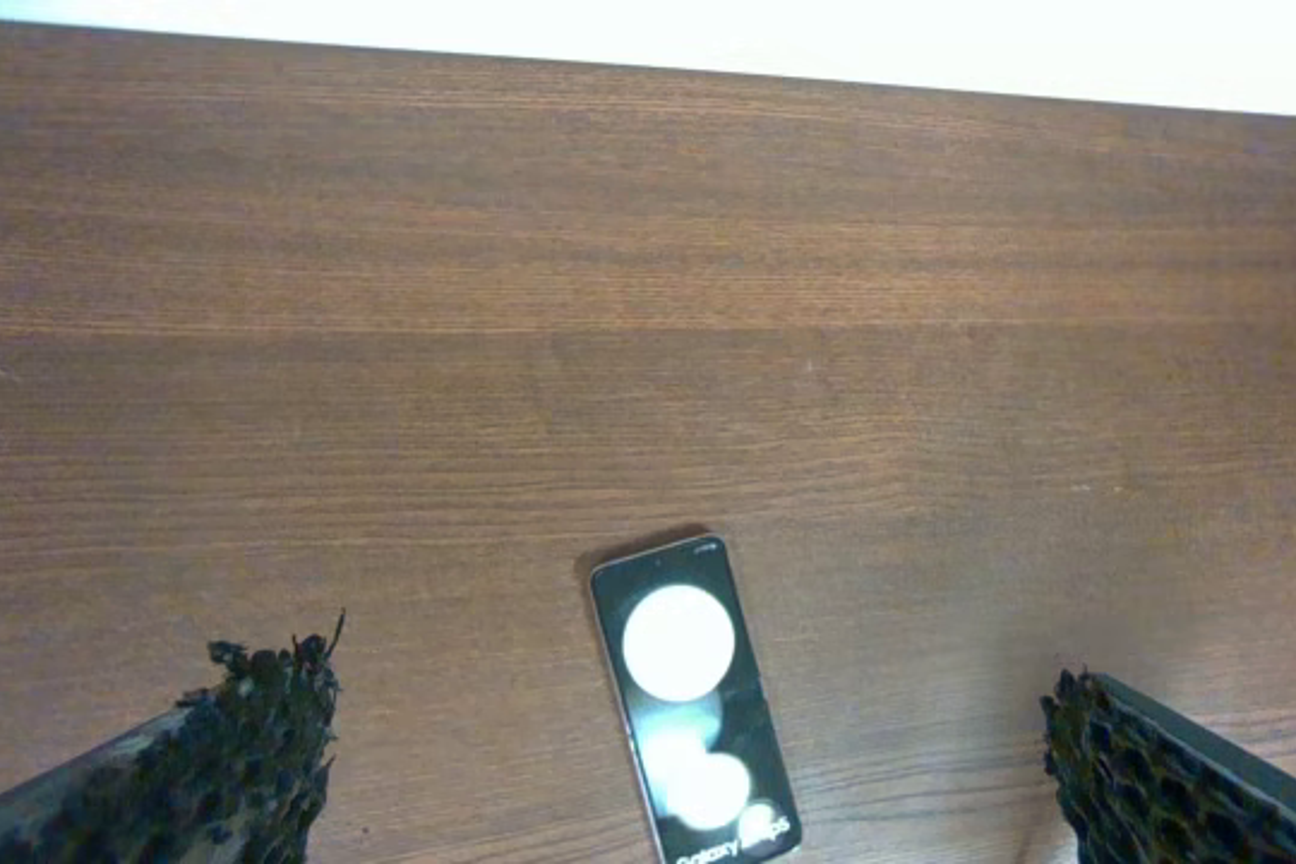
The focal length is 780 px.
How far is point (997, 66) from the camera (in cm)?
45.8
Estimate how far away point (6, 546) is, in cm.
33.0
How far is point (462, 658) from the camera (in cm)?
36.8
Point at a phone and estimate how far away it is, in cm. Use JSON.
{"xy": [714, 778], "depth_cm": 38.6}
